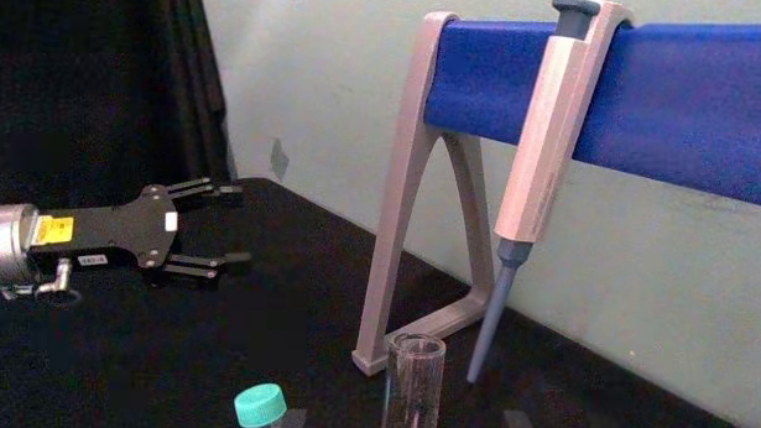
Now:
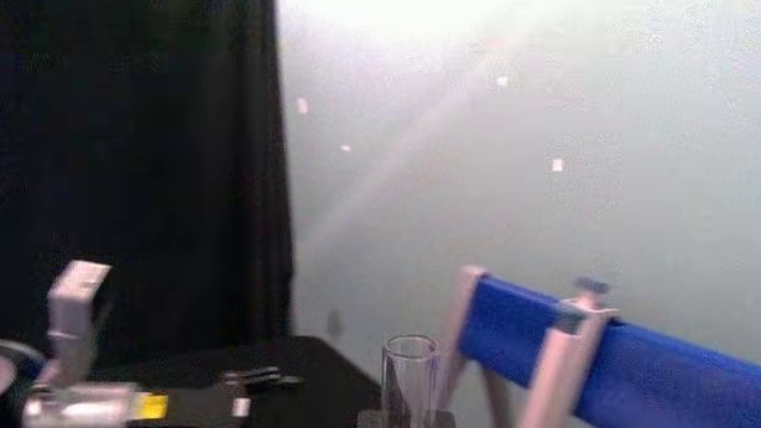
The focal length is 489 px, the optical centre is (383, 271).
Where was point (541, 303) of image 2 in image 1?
[531, 32]
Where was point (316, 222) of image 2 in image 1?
[239, 38]
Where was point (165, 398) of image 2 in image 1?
[72, 219]
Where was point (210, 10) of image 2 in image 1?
out of view
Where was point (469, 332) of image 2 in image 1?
[436, 95]
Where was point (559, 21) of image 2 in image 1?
out of view
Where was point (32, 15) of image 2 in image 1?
out of view
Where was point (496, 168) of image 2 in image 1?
out of view
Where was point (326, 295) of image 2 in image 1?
[264, 127]
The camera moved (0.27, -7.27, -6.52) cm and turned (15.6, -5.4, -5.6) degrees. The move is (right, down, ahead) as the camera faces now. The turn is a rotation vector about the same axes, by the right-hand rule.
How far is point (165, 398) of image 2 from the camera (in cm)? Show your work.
Same point in image 1: (72, 219)
Lens distortion: small
Corrected for the turn = (72, 219) rotated by (-15.6, 5.4, 5.6) degrees = (133, 326)
Shift in y = 326 − 398 = -72 px
Pixels from centre = 326 − 271 = 55 px
Depth = (focal length × move down − pixels from centre × move ahead) / shift = (489 × (-7.27) − 55 × (-6.52)) / (-72) = (-3555.03 − (-358.6)) / (-72) = -3196.43 / (-72) = 44.4 cm
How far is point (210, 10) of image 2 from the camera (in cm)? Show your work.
Same point in image 1: out of view, so can't triangulate
Depth ≈ 91.7 cm
